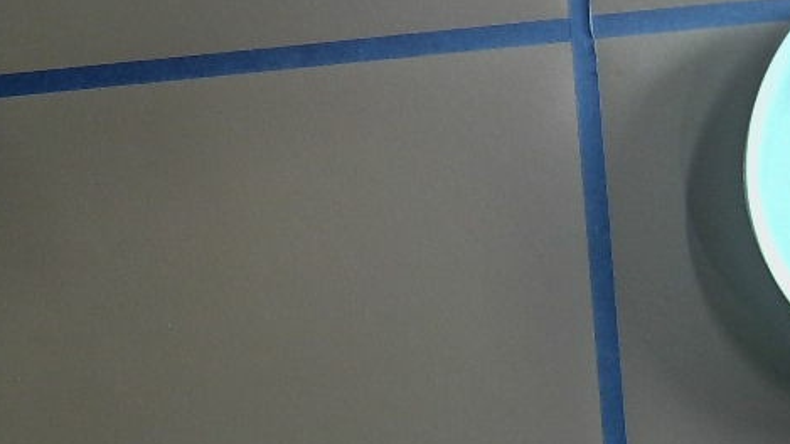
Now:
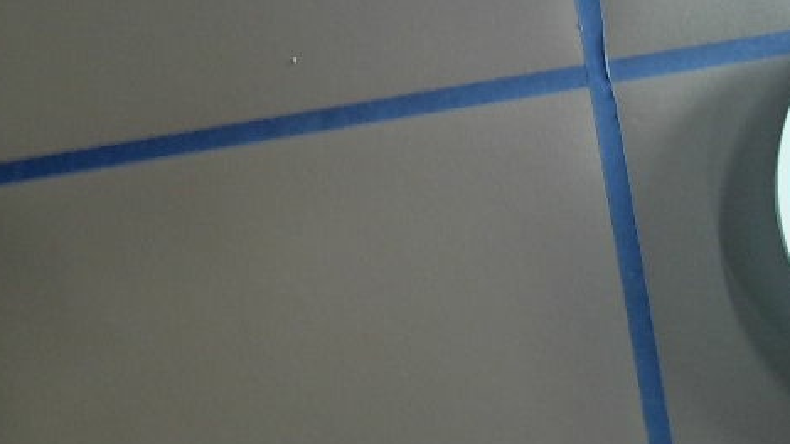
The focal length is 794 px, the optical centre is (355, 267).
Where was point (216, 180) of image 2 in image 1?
[193, 110]
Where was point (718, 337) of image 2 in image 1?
[675, 296]
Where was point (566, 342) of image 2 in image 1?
[529, 292]
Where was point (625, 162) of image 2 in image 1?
[600, 118]
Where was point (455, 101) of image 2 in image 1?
[437, 46]
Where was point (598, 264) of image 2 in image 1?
[566, 218]
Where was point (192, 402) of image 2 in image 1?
[158, 330]
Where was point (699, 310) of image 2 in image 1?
[660, 269]
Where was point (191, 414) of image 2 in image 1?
[156, 341]
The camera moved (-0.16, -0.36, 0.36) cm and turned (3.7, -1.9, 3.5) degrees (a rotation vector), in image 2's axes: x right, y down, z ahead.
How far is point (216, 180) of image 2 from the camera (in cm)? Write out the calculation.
Same point in image 1: (193, 110)
Lens distortion: small
With the camera's turn undone = (193, 110) rotated by (-3.7, 1.9, -3.5) degrees = (214, 173)
Disparity in y = 173 − 180 = -7 px, too small to triangulate
Depth by eye ≈ 34.7 cm
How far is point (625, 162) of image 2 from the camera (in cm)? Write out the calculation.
Same point in image 1: (600, 118)
Lens distortion: small
With the camera's turn undone = (600, 118) rotated by (-3.7, 1.9, -3.5) degrees = (618, 154)
Disparity in y = 154 − 162 = -8 px, too small to triangulate
Depth by eye ≈ 34.0 cm
